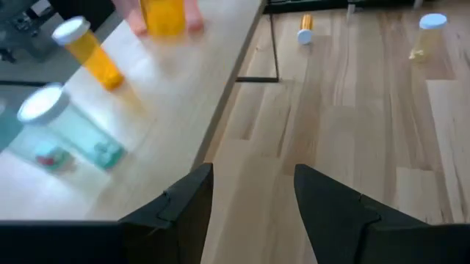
If a person has spotted the pink bottle at pixel (194,20), is looking rightward in the picture the right advice for finding the yellow-orange medicine bottle at pixel (72,35)?
no
Which would survive longer if the image were gradually cropped from the left: the pink bottle at pixel (194,20) or the yellow-orange medicine bottle at pixel (72,35)?
the pink bottle
Which vertical edge of the picture, left or right, is nearest to the yellow bottle at pixel (433,21)?
right
Is the strip of image to the left of the yellow bottle at pixel (433,21) narrower than the strip to its right?
no
